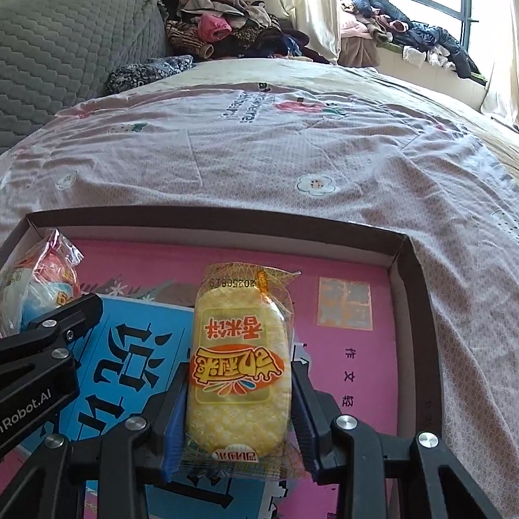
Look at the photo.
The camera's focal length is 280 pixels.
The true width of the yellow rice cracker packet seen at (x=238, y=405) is 3.6 centimeters.
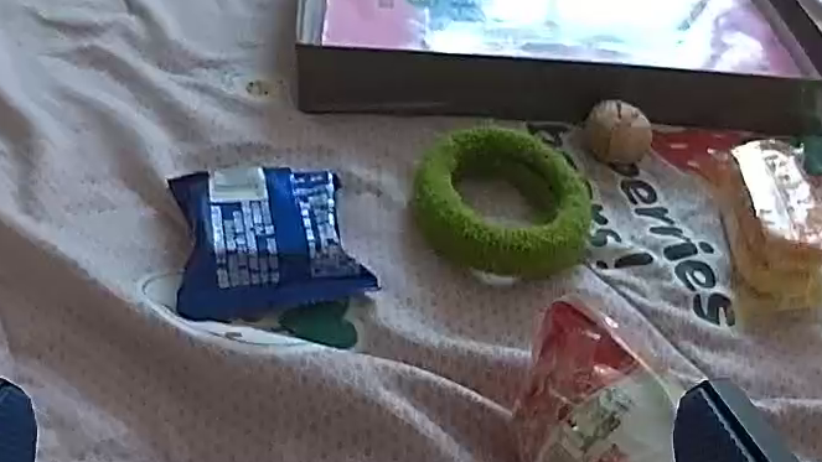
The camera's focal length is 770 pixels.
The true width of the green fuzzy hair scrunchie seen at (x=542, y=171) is 7.4 centimeters.
